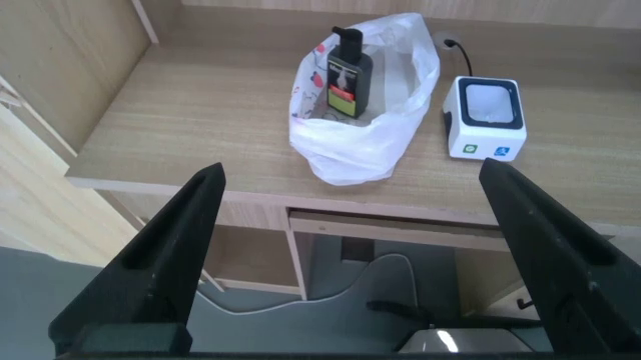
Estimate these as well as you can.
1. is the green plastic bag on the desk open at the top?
Yes, but the bag is white, not green
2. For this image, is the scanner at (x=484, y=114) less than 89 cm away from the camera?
yes
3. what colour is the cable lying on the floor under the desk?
The cable on the floor is white.
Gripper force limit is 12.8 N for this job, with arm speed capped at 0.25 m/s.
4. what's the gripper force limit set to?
12.8 N
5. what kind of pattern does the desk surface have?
Light wood grain
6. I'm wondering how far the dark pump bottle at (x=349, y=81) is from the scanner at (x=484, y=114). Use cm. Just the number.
19.7
